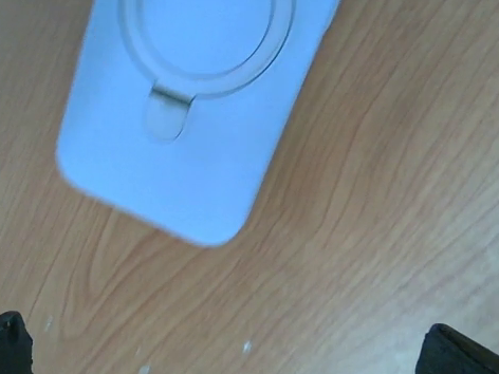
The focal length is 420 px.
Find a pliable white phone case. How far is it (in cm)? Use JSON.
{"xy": [205, 32], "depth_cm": 13.3}
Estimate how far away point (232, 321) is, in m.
0.16
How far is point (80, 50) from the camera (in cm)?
15.3
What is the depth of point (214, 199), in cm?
14.6
